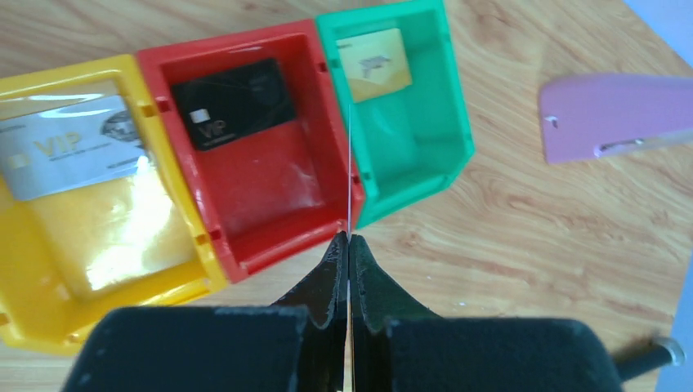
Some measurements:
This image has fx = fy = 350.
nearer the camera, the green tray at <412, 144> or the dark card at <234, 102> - The dark card.
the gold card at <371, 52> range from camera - 12.8 inches.
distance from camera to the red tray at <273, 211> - 13.1 inches.
